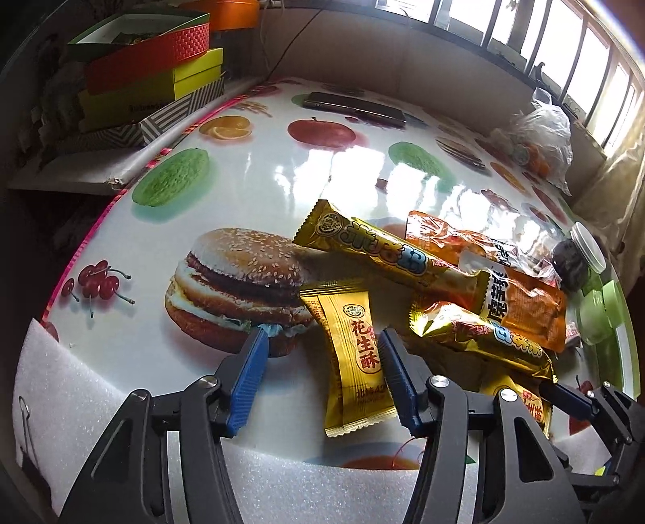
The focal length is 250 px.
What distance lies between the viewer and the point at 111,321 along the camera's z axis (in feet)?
0.37

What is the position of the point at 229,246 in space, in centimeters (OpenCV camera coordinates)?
(-6.0, -1.6, 15.6)

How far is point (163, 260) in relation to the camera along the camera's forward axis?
14.3cm

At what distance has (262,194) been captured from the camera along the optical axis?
0.617 feet

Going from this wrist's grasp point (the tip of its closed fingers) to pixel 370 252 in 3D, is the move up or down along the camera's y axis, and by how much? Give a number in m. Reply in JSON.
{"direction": "up", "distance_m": 0.046}

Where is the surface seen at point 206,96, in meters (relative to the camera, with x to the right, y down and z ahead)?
(-0.194, -0.295, 0.310)

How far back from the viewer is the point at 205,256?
149 millimetres

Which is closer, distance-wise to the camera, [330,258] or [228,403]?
[228,403]

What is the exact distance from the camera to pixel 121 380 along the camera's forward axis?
96mm

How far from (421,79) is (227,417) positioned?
659 millimetres

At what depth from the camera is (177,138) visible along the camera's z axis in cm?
23.7

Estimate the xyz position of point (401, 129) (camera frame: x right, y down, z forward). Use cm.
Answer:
(12.3, -21.4, 31.8)

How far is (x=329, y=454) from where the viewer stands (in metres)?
0.10

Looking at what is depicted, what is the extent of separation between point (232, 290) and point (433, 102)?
609 mm

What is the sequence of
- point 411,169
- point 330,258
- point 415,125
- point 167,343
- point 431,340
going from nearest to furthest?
point 167,343 → point 431,340 → point 330,258 → point 411,169 → point 415,125

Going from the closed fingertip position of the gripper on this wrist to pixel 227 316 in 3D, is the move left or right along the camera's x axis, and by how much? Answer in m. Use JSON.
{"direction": "left", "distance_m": 0.052}

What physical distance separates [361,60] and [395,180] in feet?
1.40

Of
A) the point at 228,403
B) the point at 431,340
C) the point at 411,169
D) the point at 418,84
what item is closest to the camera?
the point at 228,403

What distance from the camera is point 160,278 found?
0.14 m

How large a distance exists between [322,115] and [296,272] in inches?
10.47

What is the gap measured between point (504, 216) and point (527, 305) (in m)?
0.15

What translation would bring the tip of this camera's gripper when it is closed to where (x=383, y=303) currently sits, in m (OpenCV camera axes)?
(0.039, -0.015, 0.019)

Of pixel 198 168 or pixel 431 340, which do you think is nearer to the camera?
pixel 431 340

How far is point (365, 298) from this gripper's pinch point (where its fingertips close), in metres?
0.03

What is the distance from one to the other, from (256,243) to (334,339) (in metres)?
0.08

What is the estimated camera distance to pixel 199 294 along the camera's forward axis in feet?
0.44

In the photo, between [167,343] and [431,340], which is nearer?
[167,343]
